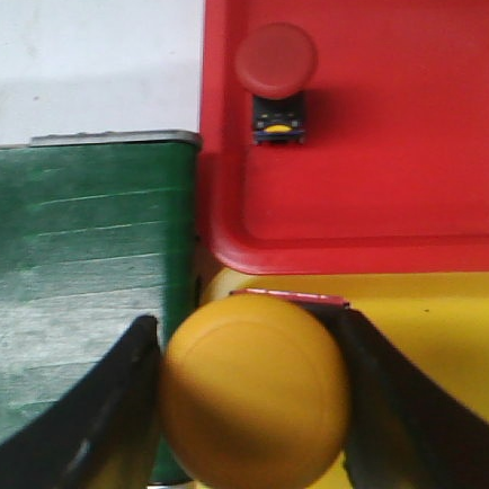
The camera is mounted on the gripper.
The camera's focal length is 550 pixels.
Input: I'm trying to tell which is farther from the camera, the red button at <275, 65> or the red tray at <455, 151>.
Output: the red tray
